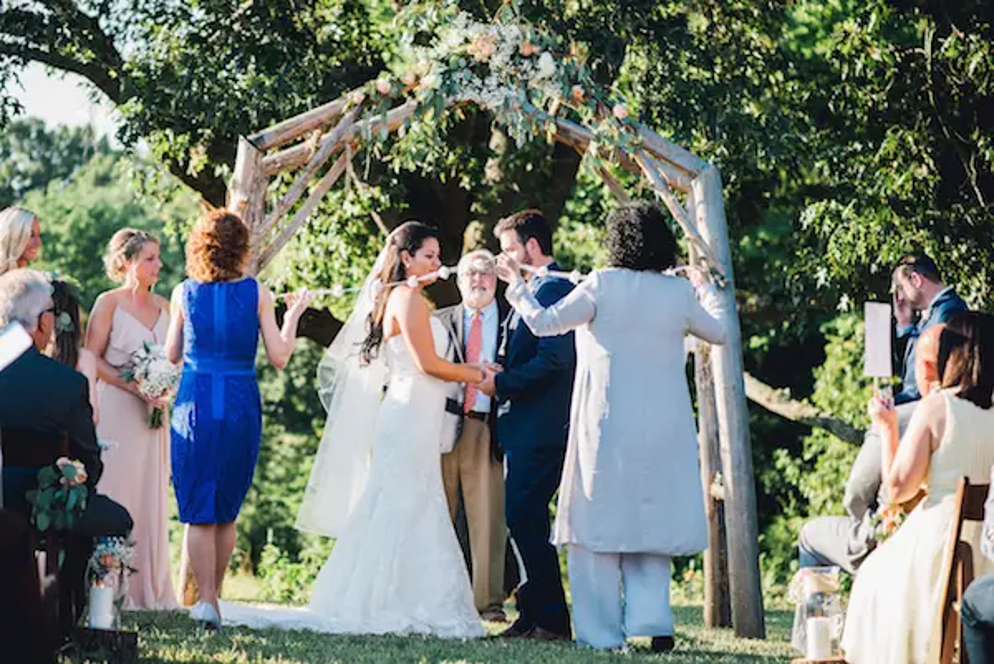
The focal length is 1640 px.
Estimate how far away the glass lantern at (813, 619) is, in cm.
649.2
